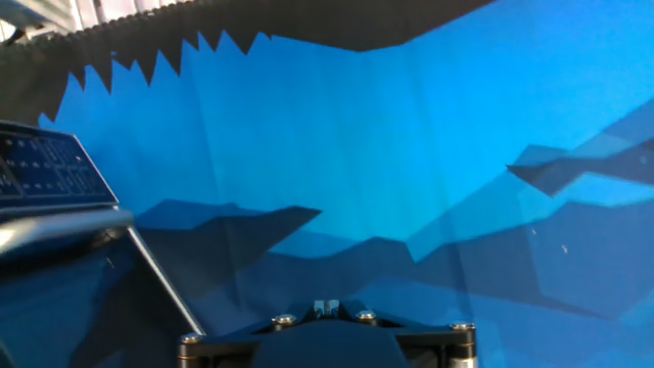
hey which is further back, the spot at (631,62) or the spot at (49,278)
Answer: I think the spot at (631,62).
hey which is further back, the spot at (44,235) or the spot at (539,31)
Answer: I think the spot at (539,31).
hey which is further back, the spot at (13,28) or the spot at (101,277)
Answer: I think the spot at (13,28).
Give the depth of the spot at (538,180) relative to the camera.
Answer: It's roughly 434 mm from the lens.
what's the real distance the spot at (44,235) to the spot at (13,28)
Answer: That's roughly 294 mm.
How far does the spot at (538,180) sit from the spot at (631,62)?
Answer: Best guess: 140 mm.
